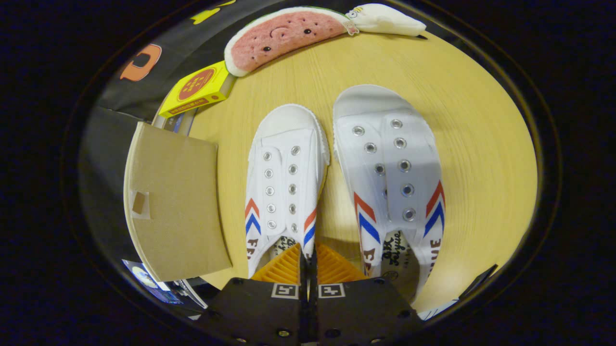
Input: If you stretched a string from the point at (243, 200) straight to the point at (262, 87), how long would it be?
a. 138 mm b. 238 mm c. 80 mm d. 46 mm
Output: b
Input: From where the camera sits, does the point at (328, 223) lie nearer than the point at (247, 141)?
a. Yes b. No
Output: a
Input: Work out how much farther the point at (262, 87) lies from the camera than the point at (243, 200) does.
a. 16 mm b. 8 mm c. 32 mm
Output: c
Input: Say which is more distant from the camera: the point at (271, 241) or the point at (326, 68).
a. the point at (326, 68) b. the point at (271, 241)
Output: a
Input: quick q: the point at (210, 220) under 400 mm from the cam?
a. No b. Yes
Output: b
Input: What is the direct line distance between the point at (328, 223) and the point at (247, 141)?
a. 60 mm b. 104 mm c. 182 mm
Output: c
